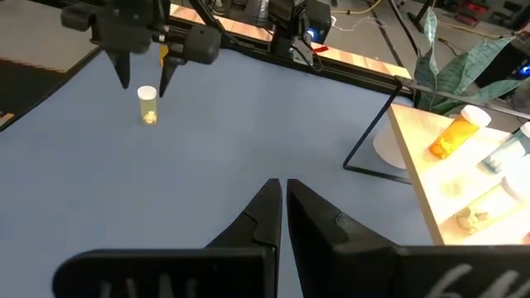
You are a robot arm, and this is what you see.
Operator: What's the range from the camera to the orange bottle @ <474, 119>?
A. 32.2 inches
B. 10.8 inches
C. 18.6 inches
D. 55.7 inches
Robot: B
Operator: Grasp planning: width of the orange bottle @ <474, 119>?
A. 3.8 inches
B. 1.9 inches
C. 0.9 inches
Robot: C
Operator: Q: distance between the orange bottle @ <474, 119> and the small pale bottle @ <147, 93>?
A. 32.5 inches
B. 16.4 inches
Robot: B
